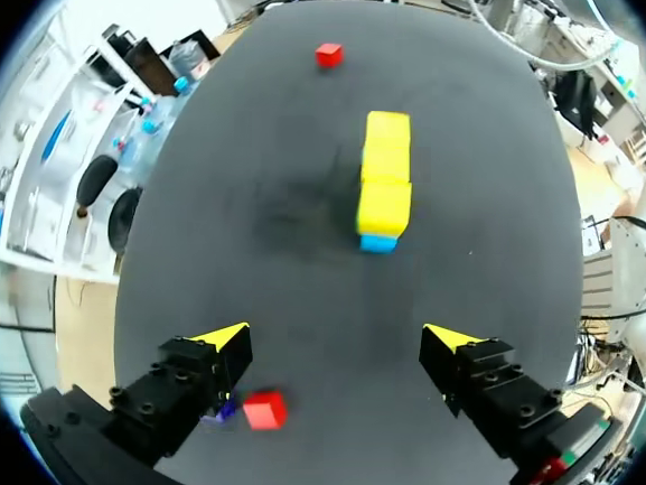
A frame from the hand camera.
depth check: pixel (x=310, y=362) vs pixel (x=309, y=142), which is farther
Pixel (x=309, y=142).

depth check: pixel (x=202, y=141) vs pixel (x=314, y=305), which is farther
Pixel (x=202, y=141).

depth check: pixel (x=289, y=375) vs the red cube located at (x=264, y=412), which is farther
Pixel (x=289, y=375).

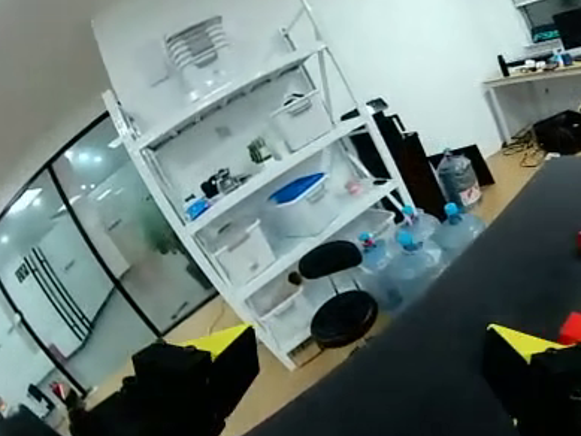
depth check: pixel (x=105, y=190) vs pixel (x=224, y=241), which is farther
Pixel (x=105, y=190).

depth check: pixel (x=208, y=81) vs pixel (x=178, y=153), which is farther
Pixel (x=178, y=153).

